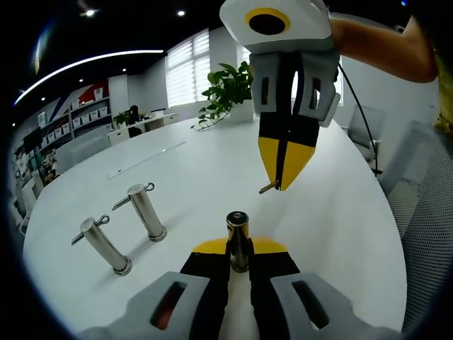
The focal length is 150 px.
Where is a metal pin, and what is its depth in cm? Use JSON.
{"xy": [236, 219], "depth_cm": 9.1}
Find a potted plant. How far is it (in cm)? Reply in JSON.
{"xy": [228, 90], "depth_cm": 67.3}
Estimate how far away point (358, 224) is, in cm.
13.4
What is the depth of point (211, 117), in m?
0.626
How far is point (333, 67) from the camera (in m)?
0.076
